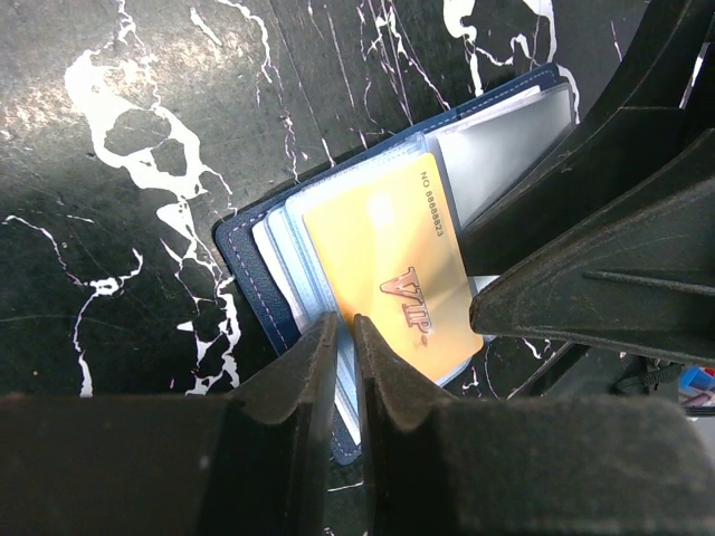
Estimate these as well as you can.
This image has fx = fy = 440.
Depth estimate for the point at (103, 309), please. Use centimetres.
around 12.2 centimeters

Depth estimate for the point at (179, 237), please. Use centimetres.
around 12.9 centimeters

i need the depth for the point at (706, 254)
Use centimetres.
around 12.6 centimeters

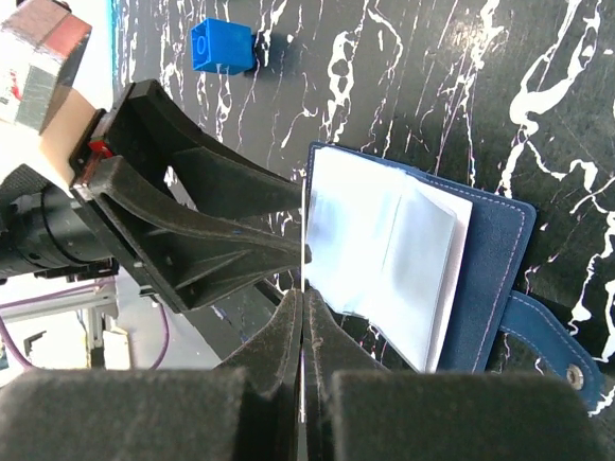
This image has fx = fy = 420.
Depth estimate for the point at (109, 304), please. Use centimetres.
around 85.9 centimeters

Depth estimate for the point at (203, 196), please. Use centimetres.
around 27.4 centimeters

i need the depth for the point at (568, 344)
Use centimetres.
around 17.4 centimeters

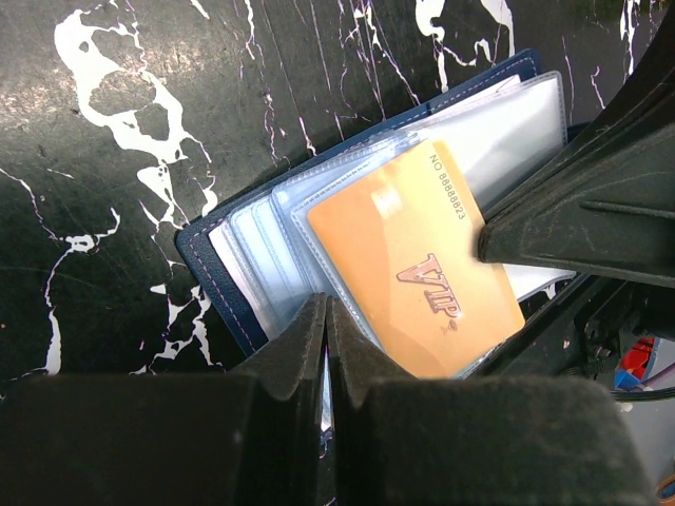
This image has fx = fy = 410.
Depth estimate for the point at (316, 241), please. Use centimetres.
around 14.3 centimeters

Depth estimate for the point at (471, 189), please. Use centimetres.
around 15.6 centimeters

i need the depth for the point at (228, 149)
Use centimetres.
around 13.4 centimeters

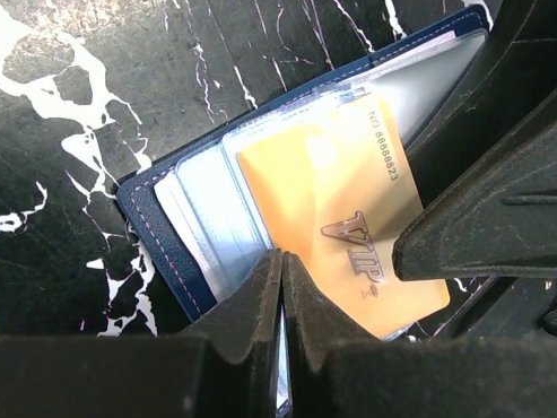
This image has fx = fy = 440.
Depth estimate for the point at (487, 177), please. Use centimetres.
around 12.1 centimeters

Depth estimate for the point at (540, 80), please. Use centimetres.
around 15.2 centimeters

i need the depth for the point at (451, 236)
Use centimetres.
around 12.7 centimeters

